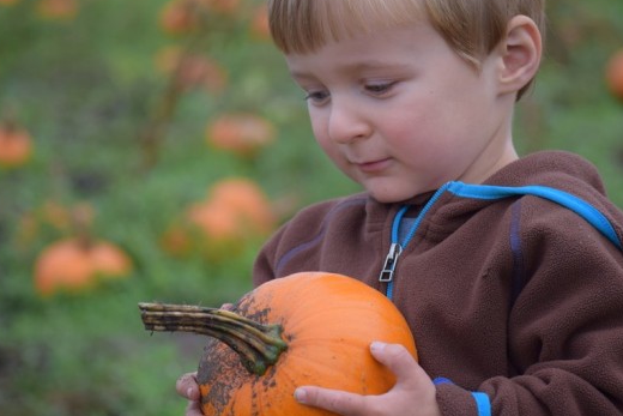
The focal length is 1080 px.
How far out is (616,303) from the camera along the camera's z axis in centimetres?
178

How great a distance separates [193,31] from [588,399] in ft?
19.8

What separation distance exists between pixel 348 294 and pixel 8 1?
8496mm

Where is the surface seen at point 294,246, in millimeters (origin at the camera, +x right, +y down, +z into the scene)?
(-38, 83, 2366)

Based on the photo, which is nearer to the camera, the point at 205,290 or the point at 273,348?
the point at 273,348

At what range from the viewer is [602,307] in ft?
5.82

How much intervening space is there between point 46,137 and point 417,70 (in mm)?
5574

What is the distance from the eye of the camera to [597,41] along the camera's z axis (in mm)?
8147

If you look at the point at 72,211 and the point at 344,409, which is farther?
the point at 72,211

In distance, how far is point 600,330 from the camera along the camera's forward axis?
178 centimetres

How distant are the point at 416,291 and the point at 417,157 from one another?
251 millimetres

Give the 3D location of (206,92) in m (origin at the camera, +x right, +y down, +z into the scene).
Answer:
(-0.77, -0.85, 8.02)

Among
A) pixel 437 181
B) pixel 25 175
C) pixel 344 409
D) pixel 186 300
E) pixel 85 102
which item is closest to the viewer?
pixel 344 409

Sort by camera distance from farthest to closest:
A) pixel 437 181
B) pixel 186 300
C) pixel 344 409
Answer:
1. pixel 186 300
2. pixel 437 181
3. pixel 344 409

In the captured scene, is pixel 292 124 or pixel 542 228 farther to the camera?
pixel 292 124

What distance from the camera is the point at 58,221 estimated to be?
208 inches

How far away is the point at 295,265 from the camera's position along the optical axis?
2330 mm

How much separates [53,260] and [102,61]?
4.31 m

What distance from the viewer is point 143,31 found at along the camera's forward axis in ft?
31.3

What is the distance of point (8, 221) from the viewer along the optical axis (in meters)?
5.73

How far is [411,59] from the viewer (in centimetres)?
194

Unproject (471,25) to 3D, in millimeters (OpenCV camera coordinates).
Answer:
(292, -333, 1966)

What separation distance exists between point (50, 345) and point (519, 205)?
2.79m
